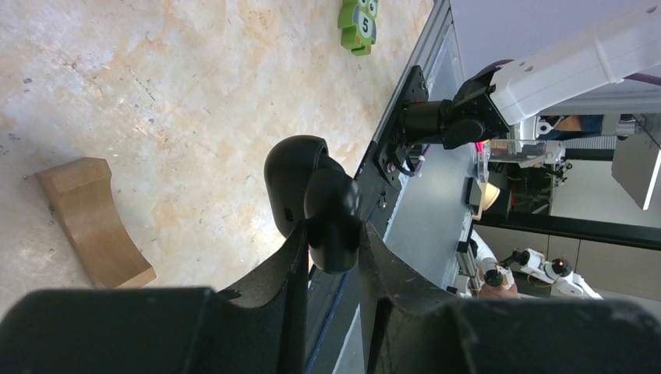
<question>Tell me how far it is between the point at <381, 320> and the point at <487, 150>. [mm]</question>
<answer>1040 mm.</answer>
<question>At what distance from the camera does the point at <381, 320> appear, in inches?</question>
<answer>3.1 in.</answer>
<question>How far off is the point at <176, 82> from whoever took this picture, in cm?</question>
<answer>22.4 cm.</answer>
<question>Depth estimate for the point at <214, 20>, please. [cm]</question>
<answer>24.3 cm.</answer>
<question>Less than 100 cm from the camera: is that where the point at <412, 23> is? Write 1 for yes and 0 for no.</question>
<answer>1</answer>
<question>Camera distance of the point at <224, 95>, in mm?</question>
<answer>257 mm.</answer>
